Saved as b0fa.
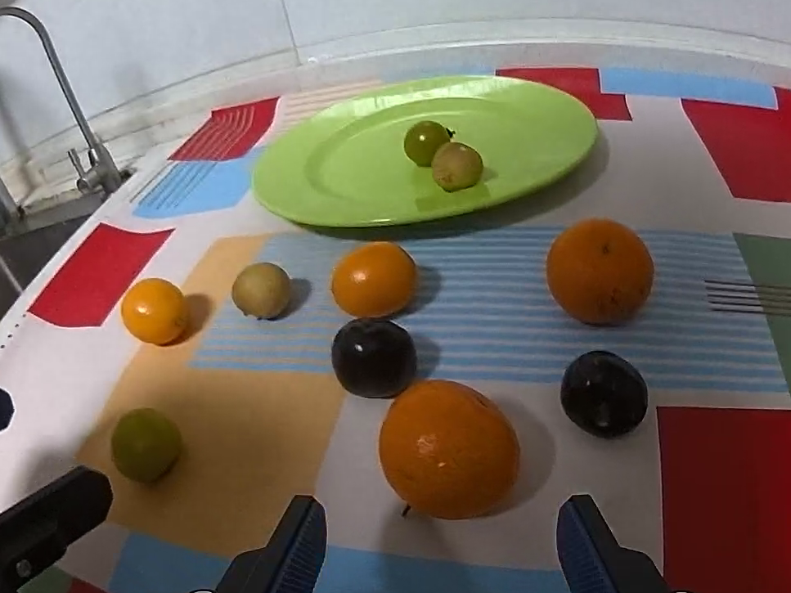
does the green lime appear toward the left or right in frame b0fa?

left

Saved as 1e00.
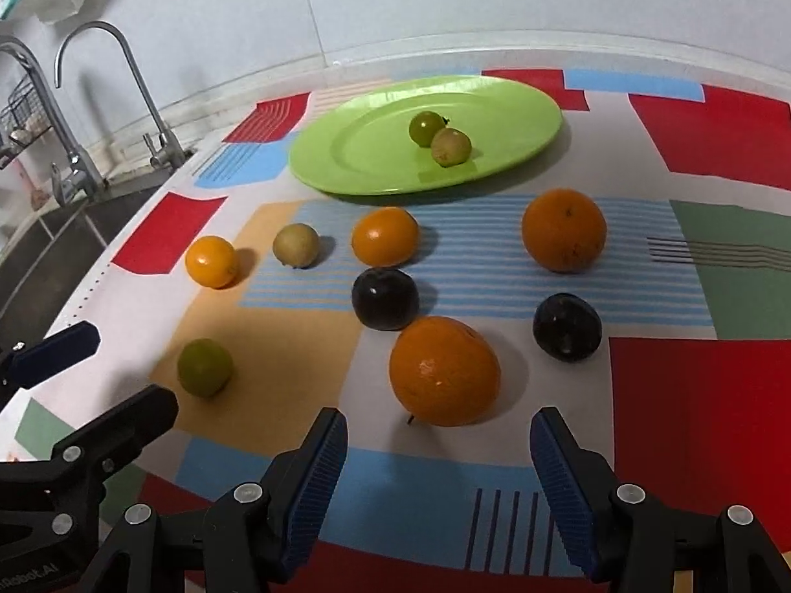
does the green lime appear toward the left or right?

left

